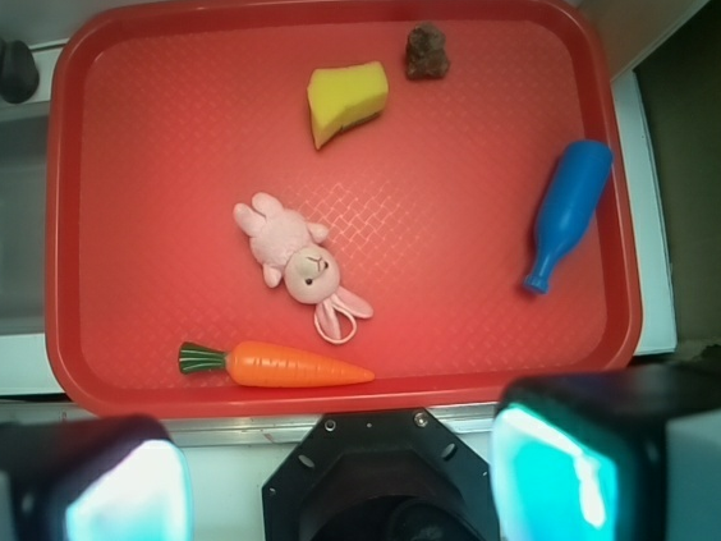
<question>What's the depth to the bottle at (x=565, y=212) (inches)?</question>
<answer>12 inches</answer>
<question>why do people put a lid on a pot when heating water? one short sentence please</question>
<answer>a lid keeps the heat in so the water boils faster.</answer>
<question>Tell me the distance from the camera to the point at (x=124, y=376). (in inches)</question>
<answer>12 inches</answer>
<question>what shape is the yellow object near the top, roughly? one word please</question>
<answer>wedge</answer>
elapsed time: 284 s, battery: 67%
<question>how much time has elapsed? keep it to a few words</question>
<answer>284 seconds</answer>
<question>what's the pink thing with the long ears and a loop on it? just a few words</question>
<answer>a plush bunny toy</answer>
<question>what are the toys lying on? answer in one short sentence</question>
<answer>they're lying on a red plastic tray with a textured surface.</answer>
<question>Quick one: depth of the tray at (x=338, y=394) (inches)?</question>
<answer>12 inches</answer>
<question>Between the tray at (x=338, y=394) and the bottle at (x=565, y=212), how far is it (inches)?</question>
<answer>8 inches</answer>
